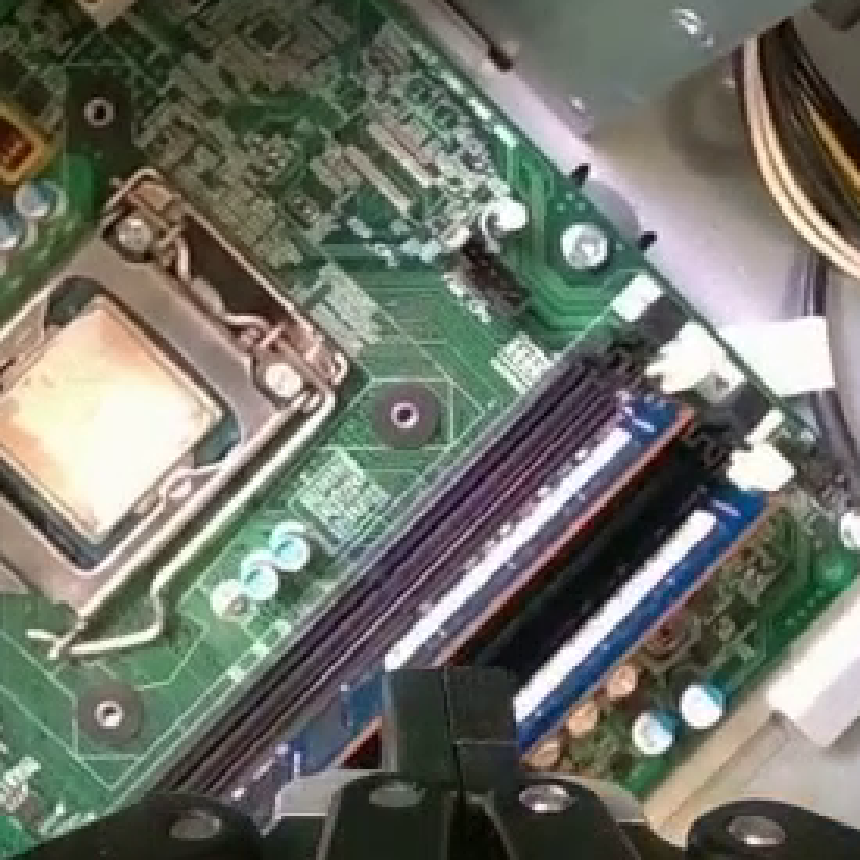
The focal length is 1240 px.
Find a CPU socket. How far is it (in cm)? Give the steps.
Pixel: (145, 395)
Edges: (17, 320), (219, 512)
Size in pixels = √((219 - 17)² + (512 - 320)²) = 279 px
Actual size ≈ 4.8 cm
Distance = focal length × actual size / size in pixels = 1240 × 4.8 / 279 = 21.3 cm
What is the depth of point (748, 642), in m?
0.226
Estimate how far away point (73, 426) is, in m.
0.213
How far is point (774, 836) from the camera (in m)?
0.113
